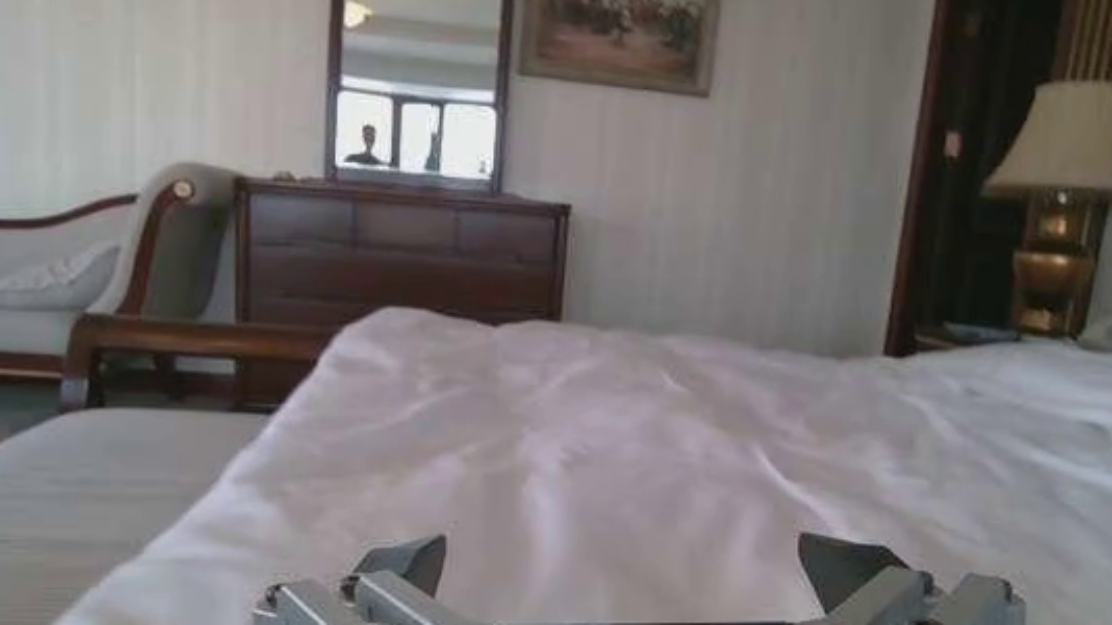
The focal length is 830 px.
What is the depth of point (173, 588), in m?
0.396
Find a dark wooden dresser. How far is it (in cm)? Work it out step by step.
Location: (334, 251)
Opposite edges: (238, 252), (565, 261)
Span in the image = √((565 - 238)² + (261 - 252)²) = 327 px
Physical span ≈ 112.6 cm
Depth = focal length × physical span / span in the image = 830 × 112.6 / 327 = 285.8 cm
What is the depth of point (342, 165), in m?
3.195
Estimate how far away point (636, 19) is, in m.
3.317
